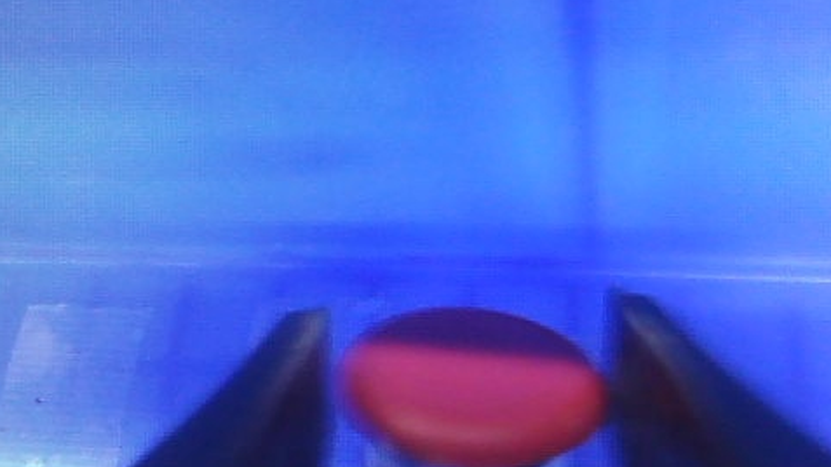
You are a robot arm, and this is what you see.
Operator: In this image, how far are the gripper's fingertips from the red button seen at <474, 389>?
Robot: roughly 0.014 meters
